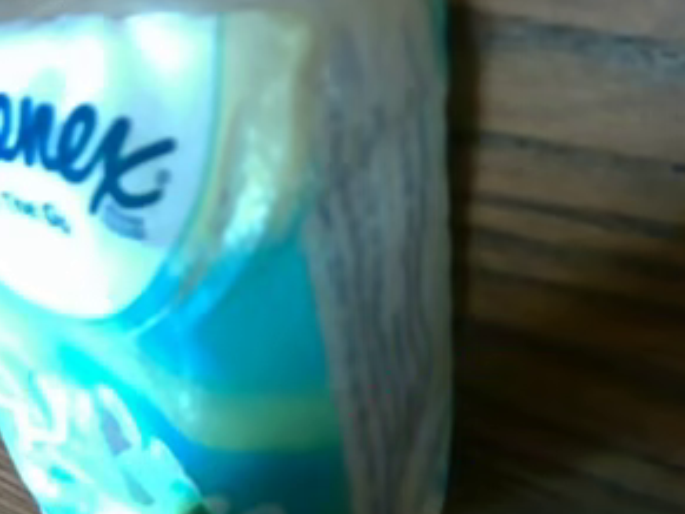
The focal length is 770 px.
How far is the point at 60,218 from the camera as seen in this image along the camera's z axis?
0.212 feet

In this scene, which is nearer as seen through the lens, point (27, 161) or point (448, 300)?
point (27, 161)

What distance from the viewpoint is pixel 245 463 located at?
70 millimetres

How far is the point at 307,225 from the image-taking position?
0.202 ft

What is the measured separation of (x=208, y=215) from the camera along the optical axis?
6.0 centimetres

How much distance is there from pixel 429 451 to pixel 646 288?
0.03 meters

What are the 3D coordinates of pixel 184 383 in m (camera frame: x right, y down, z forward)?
(-0.014, 0.011, 0.067)

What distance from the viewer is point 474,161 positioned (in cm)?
7.7

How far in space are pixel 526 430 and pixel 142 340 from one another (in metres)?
0.05

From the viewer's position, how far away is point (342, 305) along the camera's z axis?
6.8 centimetres

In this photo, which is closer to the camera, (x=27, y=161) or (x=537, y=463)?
(x=27, y=161)

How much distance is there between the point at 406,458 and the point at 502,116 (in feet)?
0.12

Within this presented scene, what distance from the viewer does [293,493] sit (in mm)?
72

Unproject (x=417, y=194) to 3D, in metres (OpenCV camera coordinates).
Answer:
(0.007, -0.006, 0.074)

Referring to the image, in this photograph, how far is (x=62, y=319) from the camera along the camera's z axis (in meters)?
0.07

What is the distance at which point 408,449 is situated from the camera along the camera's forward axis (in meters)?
0.08

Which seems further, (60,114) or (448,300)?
(448,300)

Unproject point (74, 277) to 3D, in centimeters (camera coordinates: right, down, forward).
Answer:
(-2.4, 0.2, 6.7)

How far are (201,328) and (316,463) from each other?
1.8 centimetres

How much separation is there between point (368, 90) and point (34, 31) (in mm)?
28

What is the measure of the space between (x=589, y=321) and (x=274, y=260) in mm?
35
